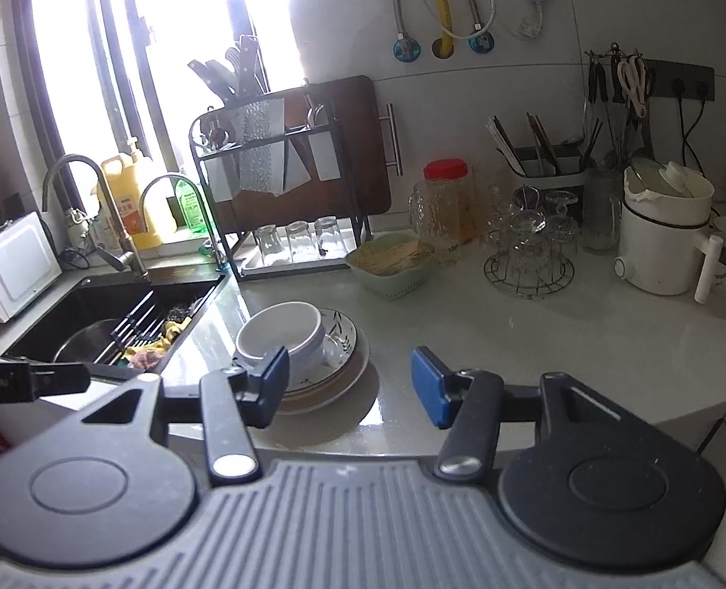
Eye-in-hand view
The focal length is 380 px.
**Say the depth of the spot at pixel (250, 286).
Options: 0.469 m | 0.808 m**
0.808 m

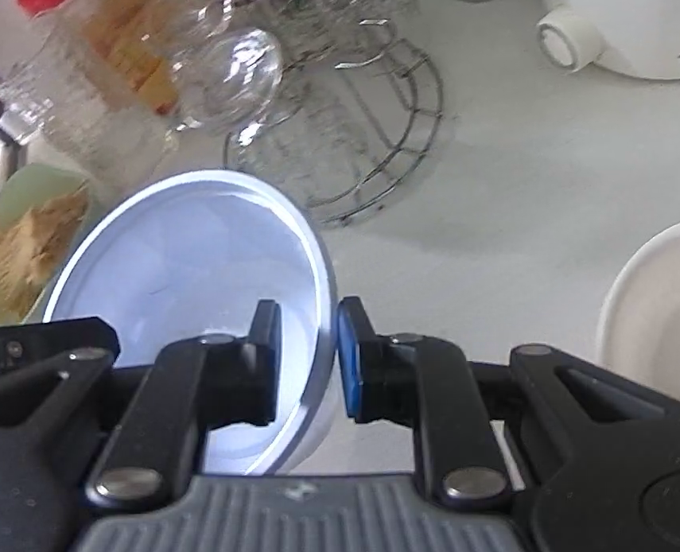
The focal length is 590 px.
**Say the depth of the spot at pixel (500, 355).
Options: 0.199 m | 0.305 m**
0.305 m

